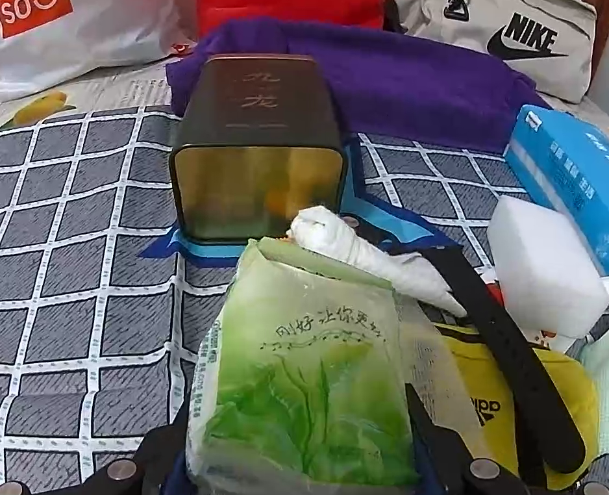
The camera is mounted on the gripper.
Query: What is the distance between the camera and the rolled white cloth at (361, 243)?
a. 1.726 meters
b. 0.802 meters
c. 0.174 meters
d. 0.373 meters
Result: c
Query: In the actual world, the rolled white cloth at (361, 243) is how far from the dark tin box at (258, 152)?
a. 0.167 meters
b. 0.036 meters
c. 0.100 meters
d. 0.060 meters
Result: d
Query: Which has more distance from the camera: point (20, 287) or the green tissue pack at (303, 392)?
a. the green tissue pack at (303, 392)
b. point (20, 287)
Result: b
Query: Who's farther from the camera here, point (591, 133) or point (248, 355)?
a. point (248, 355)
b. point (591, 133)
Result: b
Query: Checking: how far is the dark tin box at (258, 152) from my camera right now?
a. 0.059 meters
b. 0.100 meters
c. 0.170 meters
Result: c
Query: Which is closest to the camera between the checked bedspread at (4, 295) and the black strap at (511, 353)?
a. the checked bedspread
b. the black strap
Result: b
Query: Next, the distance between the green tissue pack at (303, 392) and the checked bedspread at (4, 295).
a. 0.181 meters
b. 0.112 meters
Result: a
